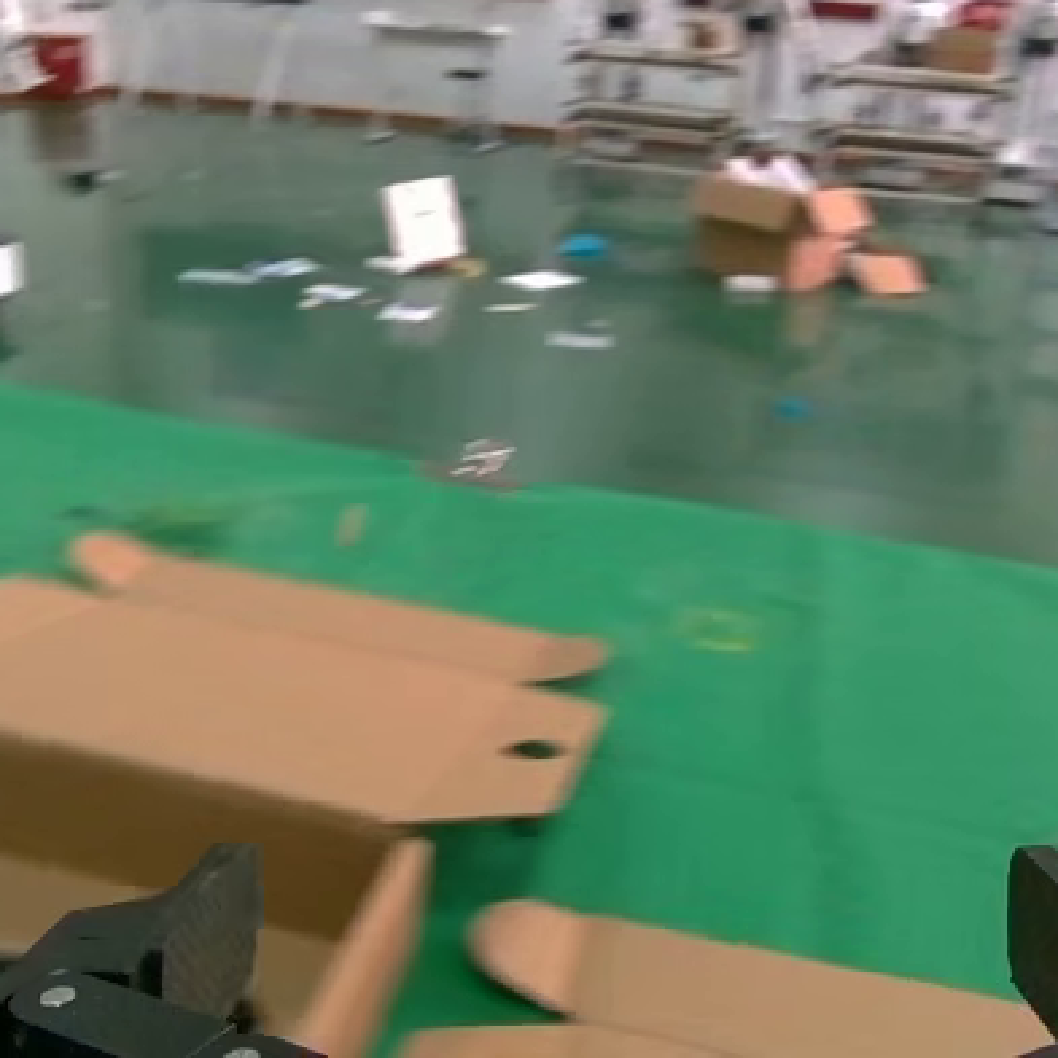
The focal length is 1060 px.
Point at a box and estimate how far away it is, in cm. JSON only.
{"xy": [784, 235], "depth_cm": 421.5}
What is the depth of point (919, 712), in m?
0.534
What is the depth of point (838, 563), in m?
0.671
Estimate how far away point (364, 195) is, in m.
5.310
